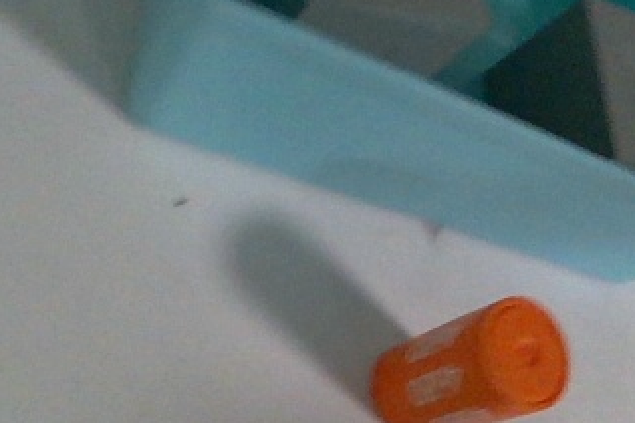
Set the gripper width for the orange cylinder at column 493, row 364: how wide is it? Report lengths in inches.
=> ~1.6 inches.
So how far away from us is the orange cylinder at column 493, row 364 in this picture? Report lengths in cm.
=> ~29.0 centimeters.
